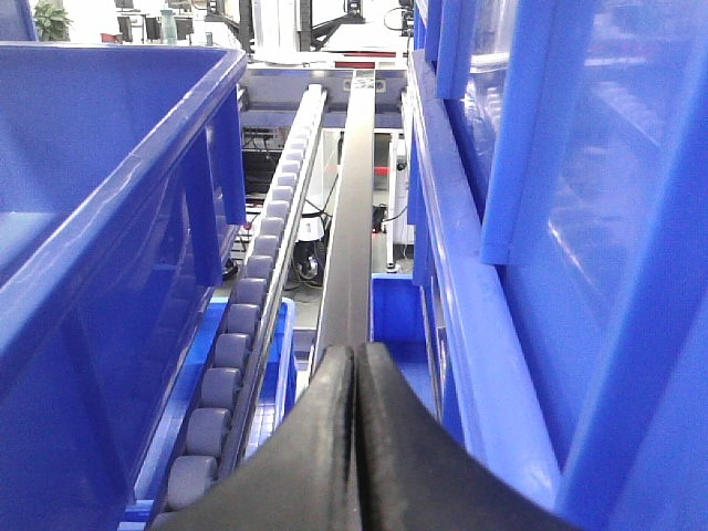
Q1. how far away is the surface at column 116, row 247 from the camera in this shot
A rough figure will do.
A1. around 251 millimetres

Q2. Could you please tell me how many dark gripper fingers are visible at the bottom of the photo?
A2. Two fingers.

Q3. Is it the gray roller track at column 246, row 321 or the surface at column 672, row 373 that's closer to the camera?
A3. the surface at column 672, row 373

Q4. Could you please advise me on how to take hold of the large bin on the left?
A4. Please grip it firmly by its rim and keep it level as you move it.

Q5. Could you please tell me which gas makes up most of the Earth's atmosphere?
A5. Nitrogen.

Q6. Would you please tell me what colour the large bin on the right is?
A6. The large bin on the right is blue.

